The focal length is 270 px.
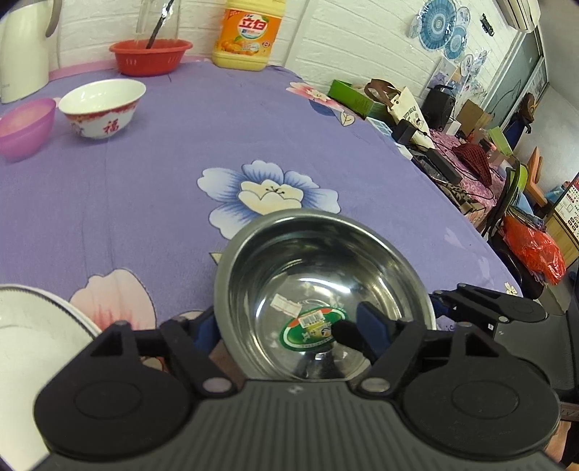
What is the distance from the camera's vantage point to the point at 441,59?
99.4 centimetres

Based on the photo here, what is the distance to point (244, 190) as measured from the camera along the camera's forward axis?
9.98 inches

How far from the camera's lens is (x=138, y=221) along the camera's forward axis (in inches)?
7.47

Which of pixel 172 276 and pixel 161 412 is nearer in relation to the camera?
pixel 161 412

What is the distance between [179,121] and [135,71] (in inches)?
9.50

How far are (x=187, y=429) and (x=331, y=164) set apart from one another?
1.111 feet

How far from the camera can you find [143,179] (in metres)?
0.220

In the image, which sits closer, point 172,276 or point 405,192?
point 172,276

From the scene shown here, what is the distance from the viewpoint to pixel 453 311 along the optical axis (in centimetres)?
17.2

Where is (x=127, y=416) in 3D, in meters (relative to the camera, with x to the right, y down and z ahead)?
(-0.039, 0.040, 0.042)

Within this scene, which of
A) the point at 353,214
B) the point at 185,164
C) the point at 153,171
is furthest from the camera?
the point at 353,214

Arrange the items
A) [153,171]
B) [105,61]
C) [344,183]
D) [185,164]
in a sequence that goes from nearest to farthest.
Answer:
[153,171] < [185,164] < [344,183] < [105,61]

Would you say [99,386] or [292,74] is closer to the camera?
[99,386]

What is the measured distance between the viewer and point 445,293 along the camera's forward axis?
180mm

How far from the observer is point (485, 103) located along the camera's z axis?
5.032 ft

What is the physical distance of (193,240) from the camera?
7.76 inches

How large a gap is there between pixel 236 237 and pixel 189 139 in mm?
202

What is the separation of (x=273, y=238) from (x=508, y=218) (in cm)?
124.2

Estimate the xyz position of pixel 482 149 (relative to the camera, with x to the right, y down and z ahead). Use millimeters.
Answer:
(809, -401, 938)

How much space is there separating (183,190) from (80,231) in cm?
10.2

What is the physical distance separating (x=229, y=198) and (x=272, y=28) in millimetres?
536

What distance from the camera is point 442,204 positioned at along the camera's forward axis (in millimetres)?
391

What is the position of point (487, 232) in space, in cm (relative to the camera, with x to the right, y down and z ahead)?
(85.0, -3.8, 100.0)
